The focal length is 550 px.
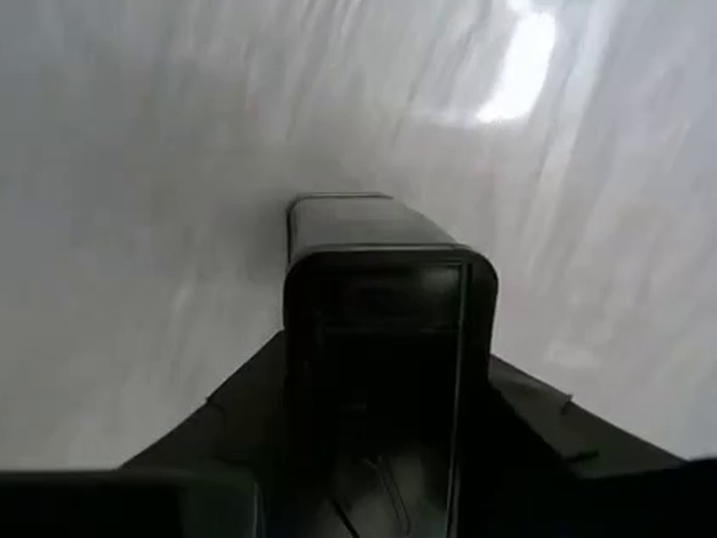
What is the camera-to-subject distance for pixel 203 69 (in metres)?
0.146

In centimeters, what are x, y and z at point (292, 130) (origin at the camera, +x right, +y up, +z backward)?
(-1.9, 3.9, -15.2)

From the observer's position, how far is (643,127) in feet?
0.533

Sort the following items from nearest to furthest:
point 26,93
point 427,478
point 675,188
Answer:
point 427,478
point 26,93
point 675,188

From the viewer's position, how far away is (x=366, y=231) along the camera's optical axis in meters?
0.090

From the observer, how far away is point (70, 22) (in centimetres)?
13.9

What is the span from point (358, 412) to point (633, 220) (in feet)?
0.409

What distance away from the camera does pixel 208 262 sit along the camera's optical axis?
158mm

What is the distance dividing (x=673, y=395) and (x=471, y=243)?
3.37 inches

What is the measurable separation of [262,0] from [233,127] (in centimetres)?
3.4

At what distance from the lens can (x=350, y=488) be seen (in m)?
0.084

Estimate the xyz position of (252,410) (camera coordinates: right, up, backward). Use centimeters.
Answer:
(-1.4, -1.9, -7.2)

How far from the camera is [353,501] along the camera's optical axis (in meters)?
0.084

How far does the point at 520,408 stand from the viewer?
75 mm

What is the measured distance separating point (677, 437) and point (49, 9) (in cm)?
22.9

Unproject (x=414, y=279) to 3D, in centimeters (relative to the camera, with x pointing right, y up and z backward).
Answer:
(0.8, -0.1, -7.8)

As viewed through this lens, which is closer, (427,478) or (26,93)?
(427,478)

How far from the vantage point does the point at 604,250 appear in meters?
0.170

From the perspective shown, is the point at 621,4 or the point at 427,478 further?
the point at 621,4

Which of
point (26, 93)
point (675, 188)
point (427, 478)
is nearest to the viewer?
point (427, 478)

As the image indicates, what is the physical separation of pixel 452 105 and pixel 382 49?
0.98 inches

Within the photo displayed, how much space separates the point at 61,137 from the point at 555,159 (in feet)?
0.458
